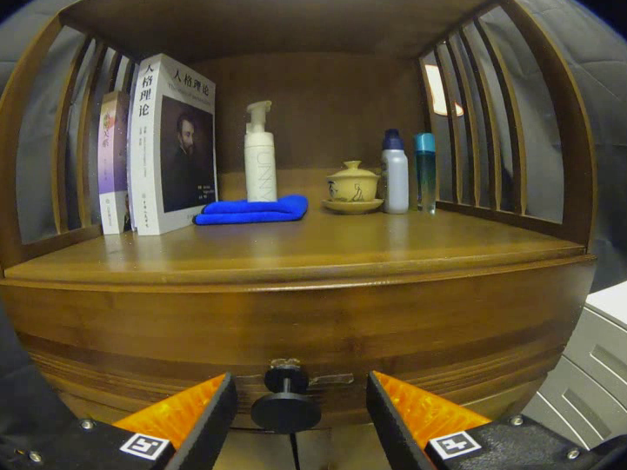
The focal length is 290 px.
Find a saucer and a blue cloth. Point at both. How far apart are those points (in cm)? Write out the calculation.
Saucer: pixel (344, 206), depth ≈ 37.8 cm
Blue cloth: pixel (224, 213), depth ≈ 34.7 cm
Difference across the image ≈ 15.6 cm
Depth difference = 37.8 - 34.7 = 3.1 cm
Distance = √(difference across the image² + depth difference²) = √(15.6² + 3.1²) = 15.9 cm
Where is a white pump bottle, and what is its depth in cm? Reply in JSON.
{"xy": [259, 139], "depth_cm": 36.4}
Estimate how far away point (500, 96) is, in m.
0.238
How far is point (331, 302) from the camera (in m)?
0.149
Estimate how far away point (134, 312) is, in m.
0.149
